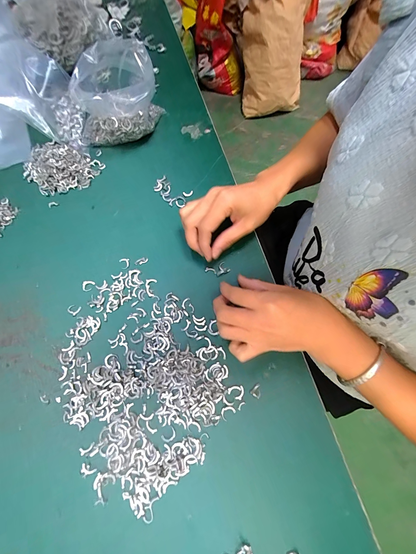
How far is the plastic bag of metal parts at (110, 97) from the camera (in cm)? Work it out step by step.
Edges: (100, 40), (126, 143)
Physical span ~ 14.8 cm
Apparent span = sqrt((126 - 100)**2 + (143 - 40)**2) = 106 px
Focal length ~ 250 px
Depth = focal length * physical span / apparent span = 250 * 14.8 / 106 = 34.9 cm
